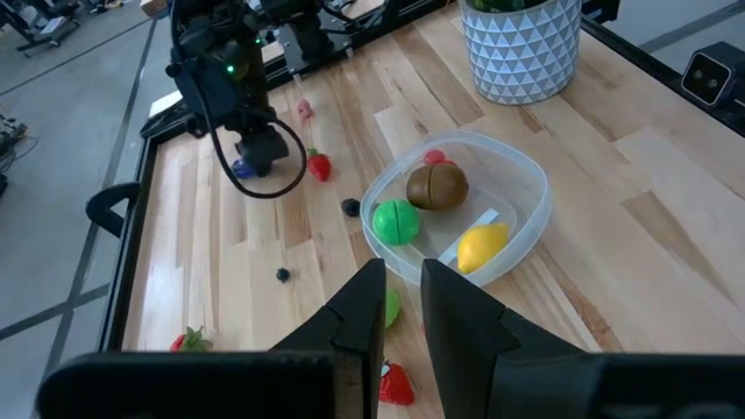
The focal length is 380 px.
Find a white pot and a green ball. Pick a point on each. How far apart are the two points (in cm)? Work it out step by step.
White pot: at (524, 42), depth ≈ 40.6 cm
Green ball: at (397, 215), depth ≈ 37.4 cm
Gap across the image ≈ 23.4 cm
Depth gap = 40.6 − 37.4 = 3.2 cm
Total distance = √(gap across the image² + depth gap²) = √(23.4² + 3.2²) = 23.6 cm
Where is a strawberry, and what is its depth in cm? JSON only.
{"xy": [397, 391], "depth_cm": 31.4}
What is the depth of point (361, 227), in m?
0.451
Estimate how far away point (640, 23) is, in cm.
170.8
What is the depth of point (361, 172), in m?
0.503
